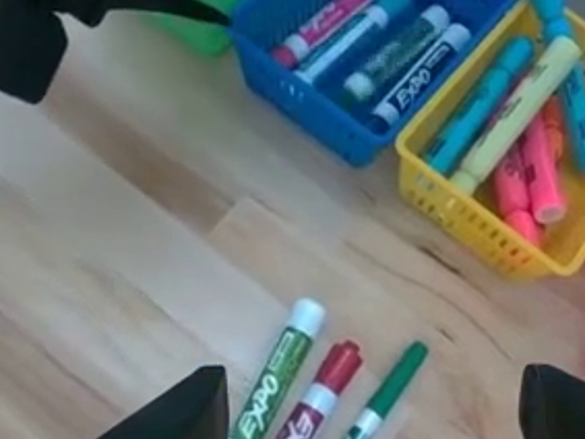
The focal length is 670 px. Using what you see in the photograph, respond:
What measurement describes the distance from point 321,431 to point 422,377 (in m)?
0.063

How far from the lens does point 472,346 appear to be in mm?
368

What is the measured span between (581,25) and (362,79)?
0.132m

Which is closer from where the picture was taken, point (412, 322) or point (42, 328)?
point (42, 328)

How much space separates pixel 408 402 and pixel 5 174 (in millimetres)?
254

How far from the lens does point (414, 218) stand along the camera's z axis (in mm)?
399

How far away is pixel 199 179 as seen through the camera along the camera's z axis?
39.4cm

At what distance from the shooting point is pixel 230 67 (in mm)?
430

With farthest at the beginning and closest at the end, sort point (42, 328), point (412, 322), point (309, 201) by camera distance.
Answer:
point (309, 201), point (412, 322), point (42, 328)

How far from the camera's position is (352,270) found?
38.0cm

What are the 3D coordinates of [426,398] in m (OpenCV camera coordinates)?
(0.072, 0.096, 0.352)

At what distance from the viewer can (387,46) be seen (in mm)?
428

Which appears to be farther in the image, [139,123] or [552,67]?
[139,123]

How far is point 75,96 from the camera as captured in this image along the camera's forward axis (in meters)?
0.408

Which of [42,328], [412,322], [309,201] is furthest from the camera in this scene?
[309,201]

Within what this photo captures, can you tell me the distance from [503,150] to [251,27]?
16.0 centimetres

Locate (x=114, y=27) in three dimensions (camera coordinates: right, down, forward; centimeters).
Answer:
(-11.0, -11.8, 43.2)

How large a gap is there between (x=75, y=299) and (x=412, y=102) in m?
0.226

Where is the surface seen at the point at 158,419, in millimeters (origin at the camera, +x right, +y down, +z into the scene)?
(-17, 25, 84)

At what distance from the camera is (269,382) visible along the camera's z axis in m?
0.330

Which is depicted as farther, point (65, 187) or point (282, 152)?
point (282, 152)

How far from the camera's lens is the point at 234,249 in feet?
1.236
